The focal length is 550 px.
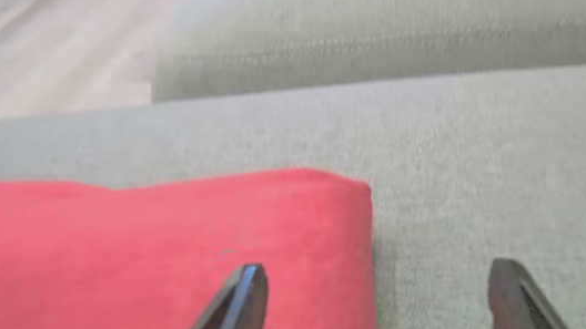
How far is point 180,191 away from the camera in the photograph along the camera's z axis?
184 millimetres

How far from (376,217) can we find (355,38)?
0.291 m

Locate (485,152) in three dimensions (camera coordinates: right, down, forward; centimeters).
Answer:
(8.7, -0.6, 24.1)

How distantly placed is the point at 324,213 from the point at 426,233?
51mm

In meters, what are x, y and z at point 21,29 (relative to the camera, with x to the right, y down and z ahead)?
(-0.778, -0.383, 1.755)

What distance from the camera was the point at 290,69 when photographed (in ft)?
1.606

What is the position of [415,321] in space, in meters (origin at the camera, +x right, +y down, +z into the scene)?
(0.039, 0.051, 0.169)

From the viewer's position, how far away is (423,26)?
1.511 ft

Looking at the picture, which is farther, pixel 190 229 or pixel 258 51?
pixel 258 51

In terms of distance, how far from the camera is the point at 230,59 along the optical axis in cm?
50.5

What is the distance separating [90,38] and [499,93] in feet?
4.804

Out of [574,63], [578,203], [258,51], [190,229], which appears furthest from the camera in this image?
[258,51]

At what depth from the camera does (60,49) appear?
156.4 cm

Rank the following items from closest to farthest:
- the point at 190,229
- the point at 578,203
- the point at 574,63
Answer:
the point at 190,229
the point at 578,203
the point at 574,63

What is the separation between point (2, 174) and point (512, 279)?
289mm

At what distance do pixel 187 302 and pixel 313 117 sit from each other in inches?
6.61

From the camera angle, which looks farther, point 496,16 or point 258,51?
point 258,51

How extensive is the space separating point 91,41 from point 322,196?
1.518 metres

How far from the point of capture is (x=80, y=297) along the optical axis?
6.02 inches

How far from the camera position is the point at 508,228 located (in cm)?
19.5

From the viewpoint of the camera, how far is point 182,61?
0.524 meters

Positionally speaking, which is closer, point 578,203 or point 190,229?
point 190,229

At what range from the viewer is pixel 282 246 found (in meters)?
0.161
